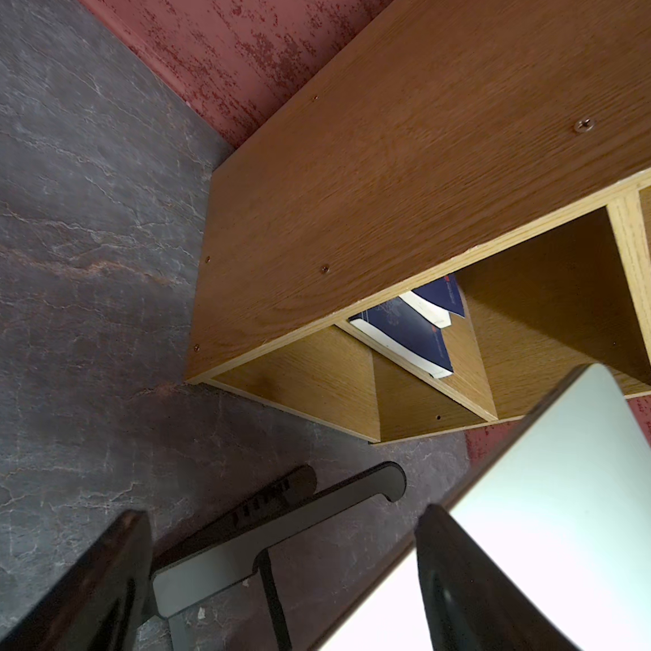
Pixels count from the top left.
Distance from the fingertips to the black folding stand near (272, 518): 21.3 centimeters.
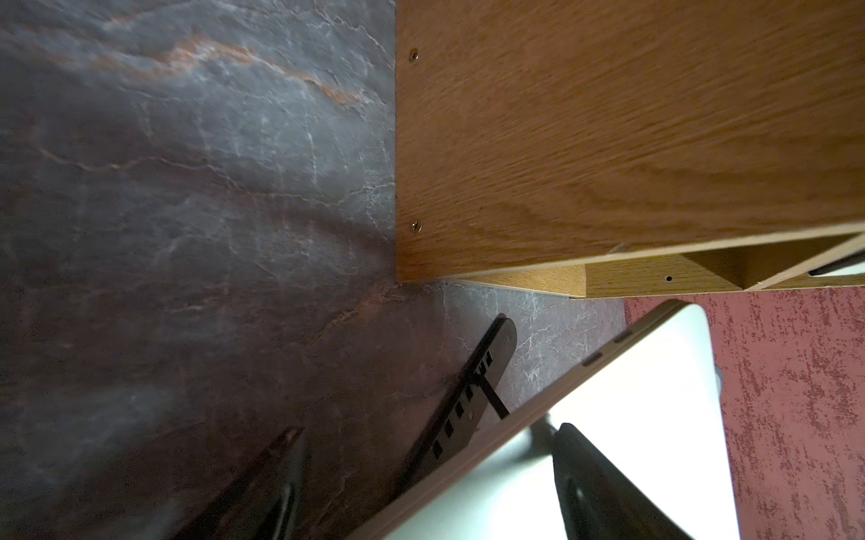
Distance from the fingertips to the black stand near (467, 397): 11.6 centimeters.
